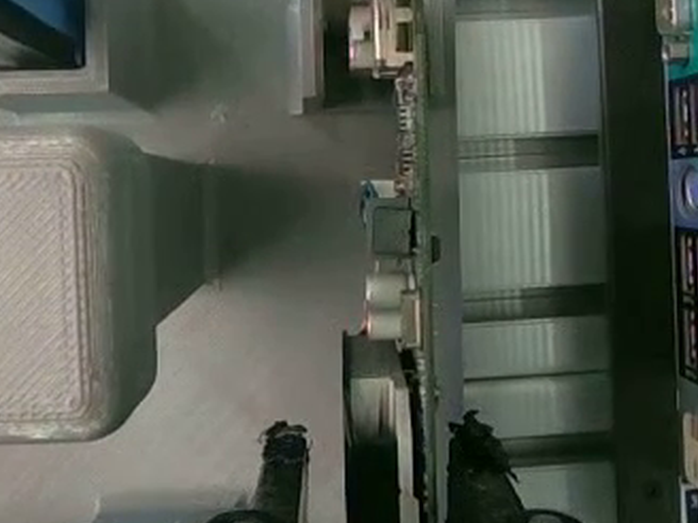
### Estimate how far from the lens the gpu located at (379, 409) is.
roughly 14.4 cm

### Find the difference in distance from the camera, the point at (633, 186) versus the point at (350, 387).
roughly 5.5 cm

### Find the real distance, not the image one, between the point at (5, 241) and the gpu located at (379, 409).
roughly 8.4 cm

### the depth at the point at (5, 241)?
roughly 7.2 cm

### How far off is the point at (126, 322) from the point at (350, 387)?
roughly 7.6 cm

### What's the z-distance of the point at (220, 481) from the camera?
roughly 21.9 cm

